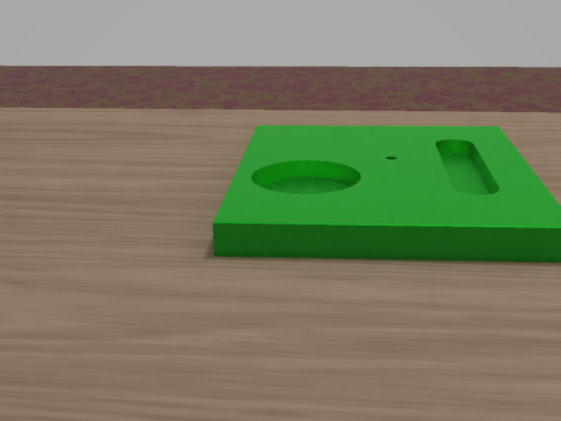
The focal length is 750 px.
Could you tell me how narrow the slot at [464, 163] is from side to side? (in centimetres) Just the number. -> 2.2
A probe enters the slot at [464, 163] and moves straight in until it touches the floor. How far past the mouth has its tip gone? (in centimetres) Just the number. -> 0.8
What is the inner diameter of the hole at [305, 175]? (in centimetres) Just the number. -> 5.5
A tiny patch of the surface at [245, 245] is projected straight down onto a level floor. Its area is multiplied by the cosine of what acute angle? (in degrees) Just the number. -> 90
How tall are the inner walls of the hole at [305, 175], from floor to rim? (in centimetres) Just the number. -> 0.9
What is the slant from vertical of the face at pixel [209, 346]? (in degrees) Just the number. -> 90
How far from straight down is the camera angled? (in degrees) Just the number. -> 70
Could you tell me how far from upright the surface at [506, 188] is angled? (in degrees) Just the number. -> 90
